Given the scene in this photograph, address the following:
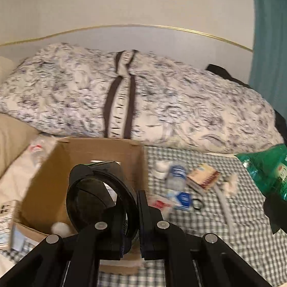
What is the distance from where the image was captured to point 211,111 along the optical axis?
0.613 m

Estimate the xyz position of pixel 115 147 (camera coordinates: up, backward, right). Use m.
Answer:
(-0.009, -0.389, -0.070)

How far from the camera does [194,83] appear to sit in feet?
2.363

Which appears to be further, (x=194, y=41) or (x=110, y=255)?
(x=194, y=41)

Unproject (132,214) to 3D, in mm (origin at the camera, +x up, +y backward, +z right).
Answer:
(-53, -109, -8)

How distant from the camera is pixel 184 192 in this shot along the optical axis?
44.1 centimetres

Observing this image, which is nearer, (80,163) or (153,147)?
(80,163)

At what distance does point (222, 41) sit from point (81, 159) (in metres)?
1.338

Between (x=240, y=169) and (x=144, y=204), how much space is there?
587 millimetres

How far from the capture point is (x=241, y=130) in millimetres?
614

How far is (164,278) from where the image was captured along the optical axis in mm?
229

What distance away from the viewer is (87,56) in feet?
2.734

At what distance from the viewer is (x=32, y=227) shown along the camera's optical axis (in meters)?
0.203

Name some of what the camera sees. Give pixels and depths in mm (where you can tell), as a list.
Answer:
- small black ring (197, 205)
- white tissue (230, 184): 426 mm
- grey tube (225, 208): 383 mm
- open cardboard box (85, 154): 398 mm
- floral duvet (161, 95): 640 mm
- blue sachet (183, 199): 395 mm

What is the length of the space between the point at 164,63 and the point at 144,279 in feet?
3.063

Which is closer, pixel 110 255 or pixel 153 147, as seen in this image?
pixel 110 255

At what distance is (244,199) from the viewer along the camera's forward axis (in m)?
0.417

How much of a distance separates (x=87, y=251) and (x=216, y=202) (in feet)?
1.470
